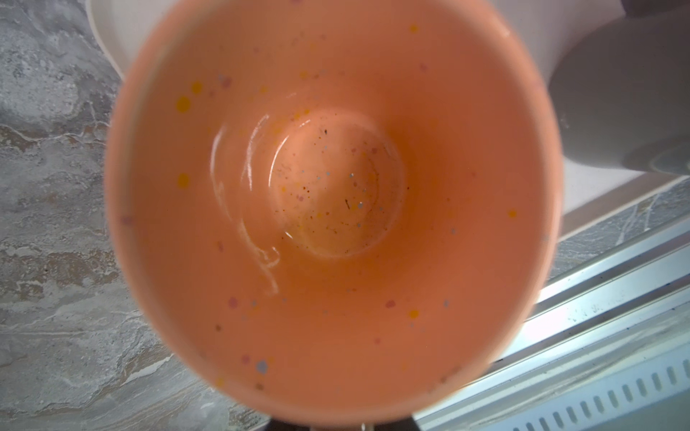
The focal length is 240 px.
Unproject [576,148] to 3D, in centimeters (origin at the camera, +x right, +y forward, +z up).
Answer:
(14.7, 15.2, 3.7)

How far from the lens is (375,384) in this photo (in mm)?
61

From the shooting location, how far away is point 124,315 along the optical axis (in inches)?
7.87

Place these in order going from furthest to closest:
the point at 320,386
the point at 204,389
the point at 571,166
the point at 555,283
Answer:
the point at 204,389
the point at 555,283
the point at 571,166
the point at 320,386

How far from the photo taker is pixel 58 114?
0.167 metres

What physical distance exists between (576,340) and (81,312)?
1.307ft

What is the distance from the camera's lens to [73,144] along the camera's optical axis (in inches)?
6.76

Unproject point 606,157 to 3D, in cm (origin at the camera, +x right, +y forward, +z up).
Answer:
(16.1, 14.8, 3.1)

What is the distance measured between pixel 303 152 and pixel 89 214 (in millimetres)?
181

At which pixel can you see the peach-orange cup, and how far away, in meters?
(336,208), 0.133 meters

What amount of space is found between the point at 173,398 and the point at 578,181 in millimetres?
357

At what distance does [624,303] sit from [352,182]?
0.730 ft

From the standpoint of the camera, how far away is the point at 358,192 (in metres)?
0.133

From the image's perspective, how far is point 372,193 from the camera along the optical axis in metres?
0.133

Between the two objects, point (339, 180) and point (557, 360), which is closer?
point (339, 180)

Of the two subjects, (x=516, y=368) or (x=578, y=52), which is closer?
(x=578, y=52)

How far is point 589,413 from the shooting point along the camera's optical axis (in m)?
0.197

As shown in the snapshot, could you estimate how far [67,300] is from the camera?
199 mm
